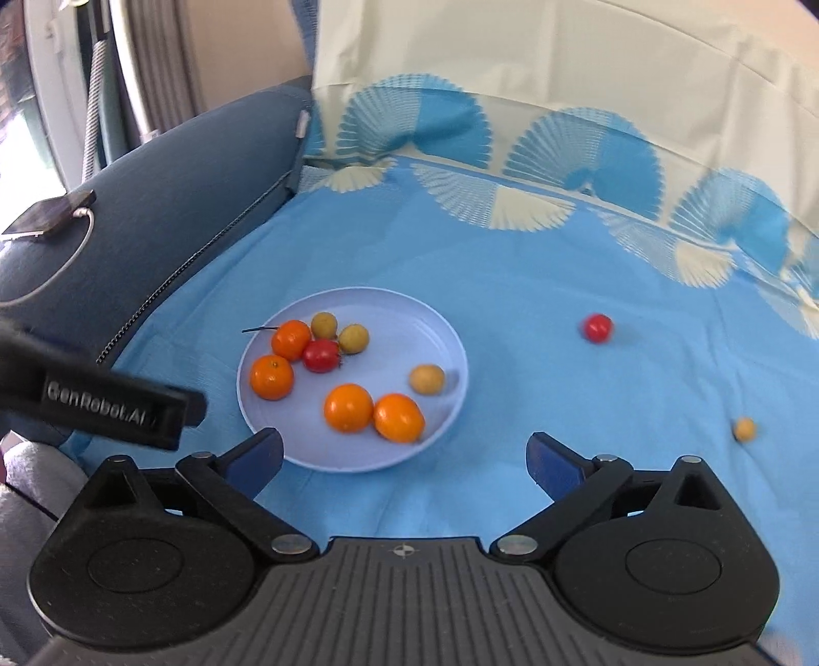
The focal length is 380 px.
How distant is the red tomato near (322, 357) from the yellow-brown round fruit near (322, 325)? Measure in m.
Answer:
About 0.044 m
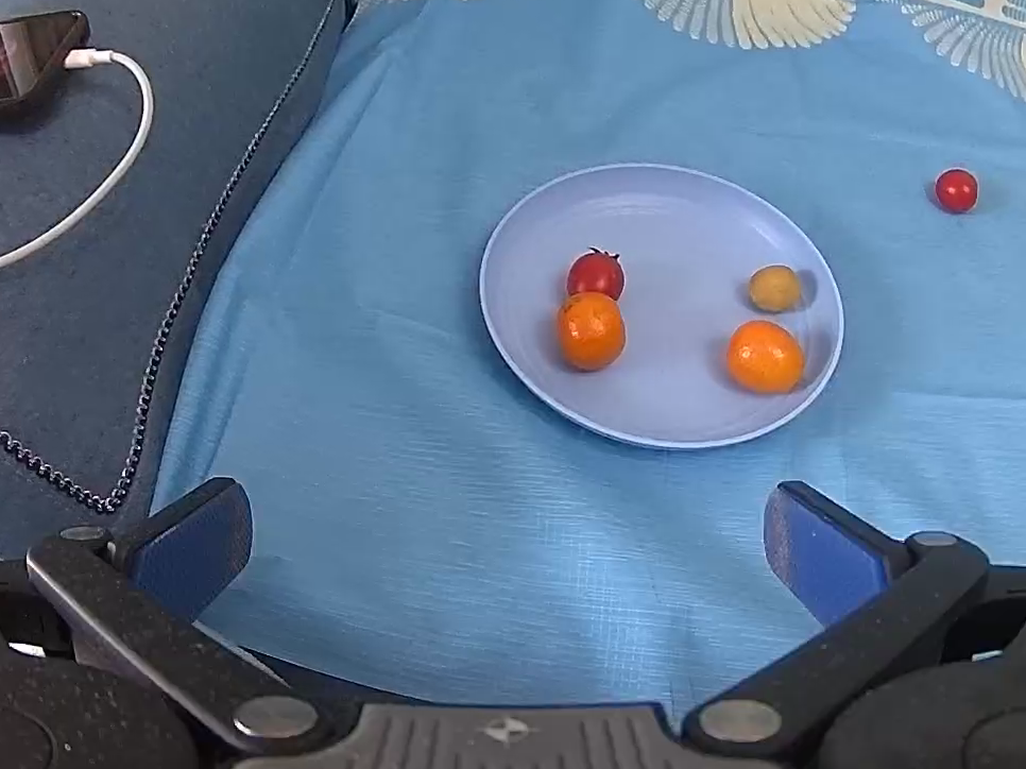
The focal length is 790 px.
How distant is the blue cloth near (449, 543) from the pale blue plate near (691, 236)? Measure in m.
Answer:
About 0.231 m
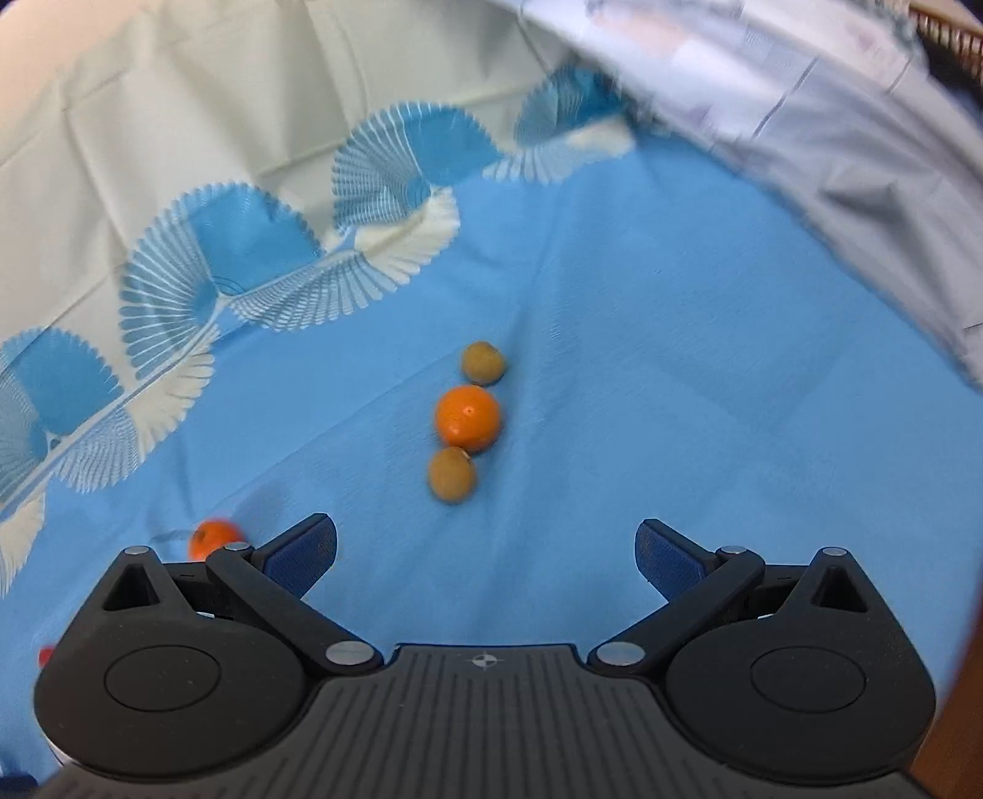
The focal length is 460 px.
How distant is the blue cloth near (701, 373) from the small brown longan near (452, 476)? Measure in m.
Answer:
About 0.154 m
